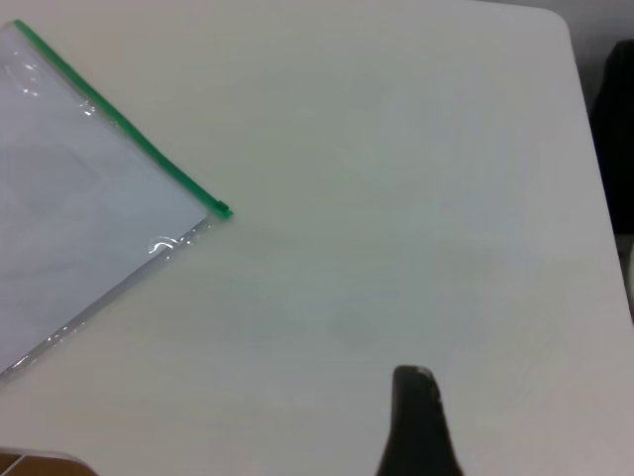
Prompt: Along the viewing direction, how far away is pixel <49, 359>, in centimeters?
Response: 47.0 cm

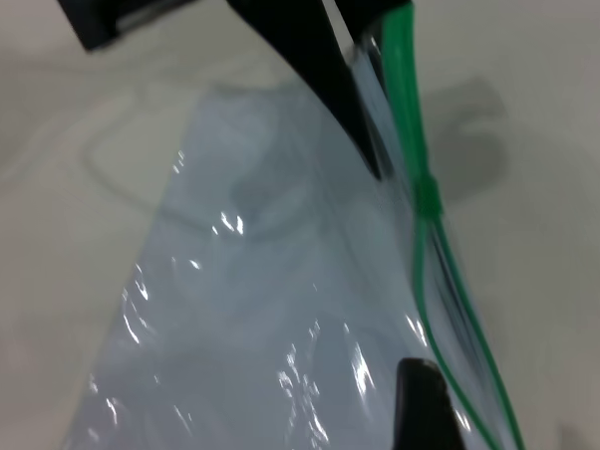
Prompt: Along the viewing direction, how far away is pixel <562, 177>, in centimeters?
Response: 28.6 cm

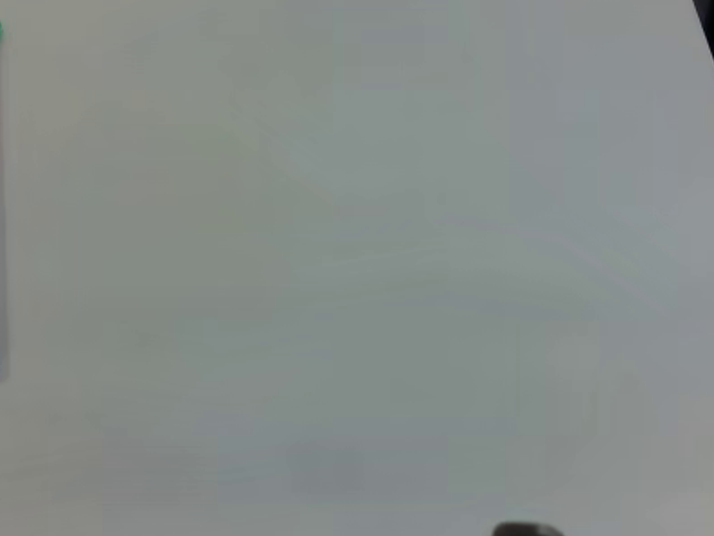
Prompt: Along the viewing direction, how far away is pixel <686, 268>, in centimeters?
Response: 56.7 cm

